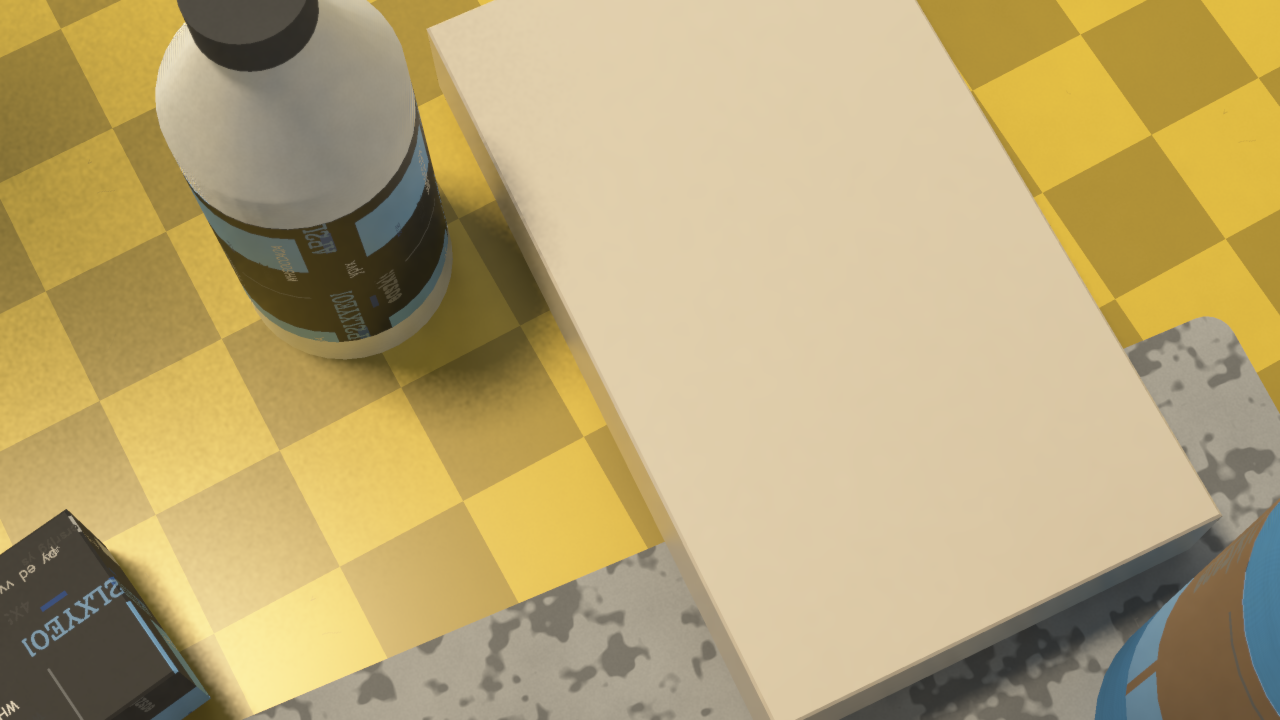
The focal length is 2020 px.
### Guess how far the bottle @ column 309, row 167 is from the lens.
0.482 metres

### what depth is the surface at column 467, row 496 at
0.580 metres

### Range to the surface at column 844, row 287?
0.557 metres

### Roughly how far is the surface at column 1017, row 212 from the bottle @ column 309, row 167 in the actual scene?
0.202 metres

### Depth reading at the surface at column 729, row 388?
0.548 metres

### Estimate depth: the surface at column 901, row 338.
0.552 metres

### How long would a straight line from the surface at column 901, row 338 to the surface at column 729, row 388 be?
0.049 metres

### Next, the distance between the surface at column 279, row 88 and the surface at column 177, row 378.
0.153 metres

